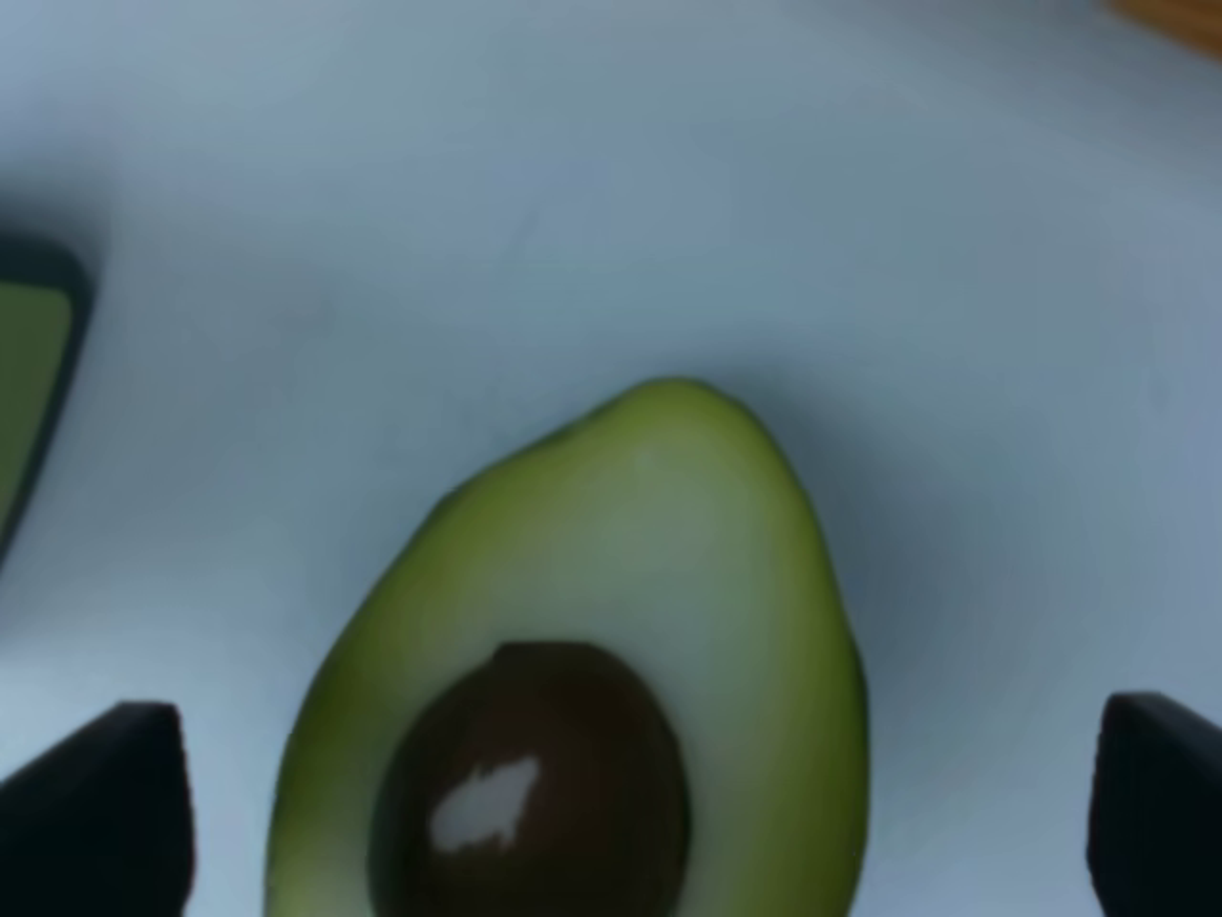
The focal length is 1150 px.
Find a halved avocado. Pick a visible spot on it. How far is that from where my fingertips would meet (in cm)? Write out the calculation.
Where the fingertips would meet: pixel (655, 761), depth ~ 12.0 cm
Halved avocado: pixel (592, 669), depth ~ 12.6 cm
Ahead = object depth - fingertip depth = 12.6 - 12.0 = 0.6 cm
Right of the fingertips ~ -0.7 cm
Down from the fingertips ~ -0.8 cm
Total distance = sqrt(ahead**2 + right**2 + down**2) = sqrt(0.6**2 + (-0.7)**2 + (-0.8)**2) = 1.2 cm
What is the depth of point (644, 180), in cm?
15.9
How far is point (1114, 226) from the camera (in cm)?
15.8
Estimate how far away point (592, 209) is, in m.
0.159
